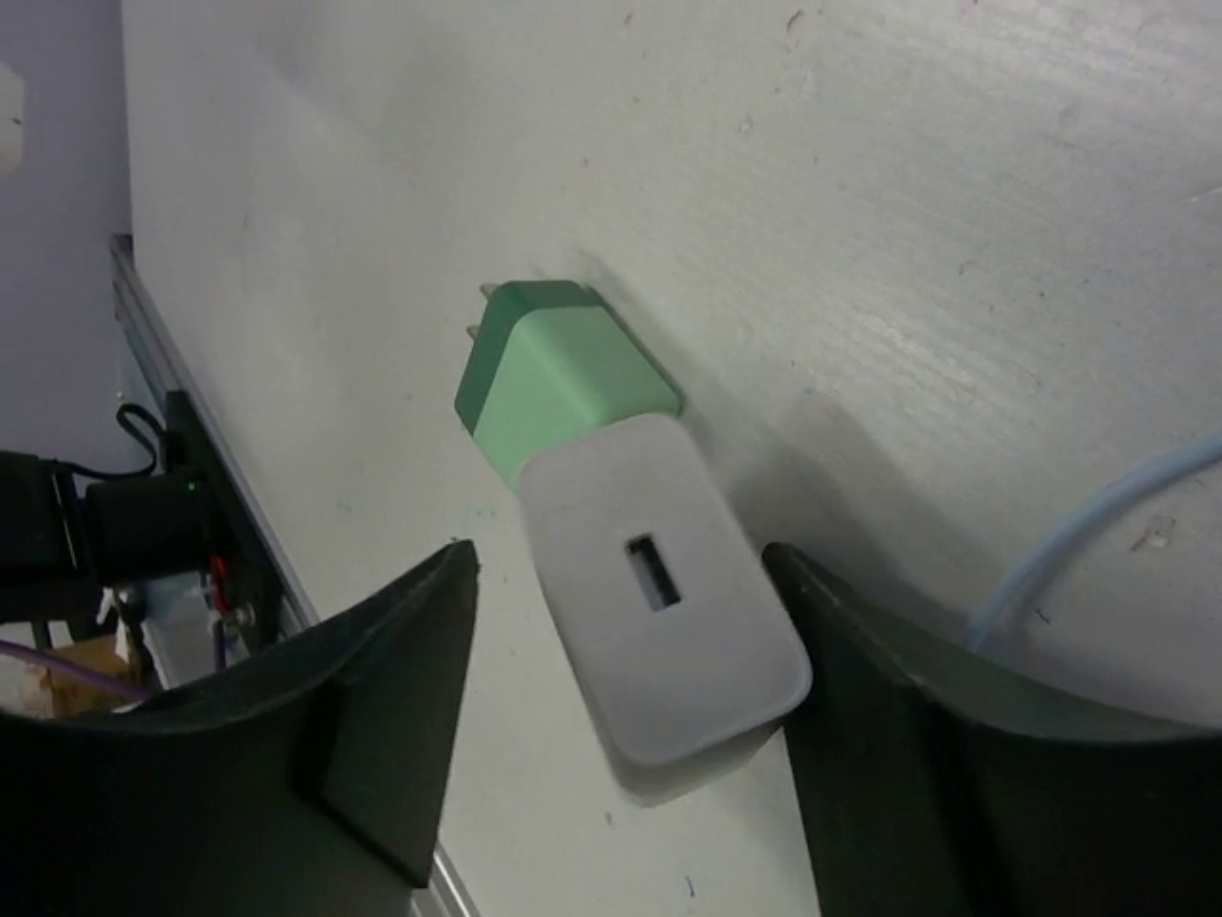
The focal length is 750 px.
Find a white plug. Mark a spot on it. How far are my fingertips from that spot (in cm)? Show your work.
Where the fingertips would meet: pixel (619, 561), depth ≈ 14.9 cm
White plug: pixel (684, 650), depth ≈ 11.1 cm
Ahead = object depth − fingertip depth = 11.1 − 14.9 = -3.8 cm
Right of the fingertips ≈ 1.0 cm
Down from the fingertips ≈ 0.9 cm
Total distance = √(ahead² + right² + down²) = √((-3.8)² + 1.0² + 0.9²) = 4.0 cm
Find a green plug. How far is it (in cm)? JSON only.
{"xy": [554, 373], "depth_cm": 15.4}
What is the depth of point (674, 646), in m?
0.11
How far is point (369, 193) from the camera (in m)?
0.26
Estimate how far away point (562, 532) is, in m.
0.12
